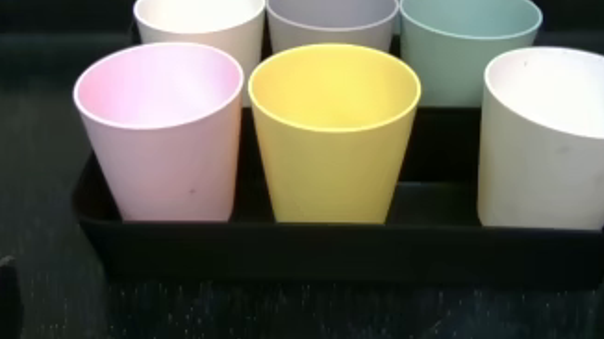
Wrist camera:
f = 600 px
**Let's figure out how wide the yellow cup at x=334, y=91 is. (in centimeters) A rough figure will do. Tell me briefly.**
Around 6 cm, I'd say.

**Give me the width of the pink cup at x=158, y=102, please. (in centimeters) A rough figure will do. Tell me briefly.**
Close to 7 cm.

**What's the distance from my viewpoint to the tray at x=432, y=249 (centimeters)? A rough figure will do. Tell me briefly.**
26 cm.

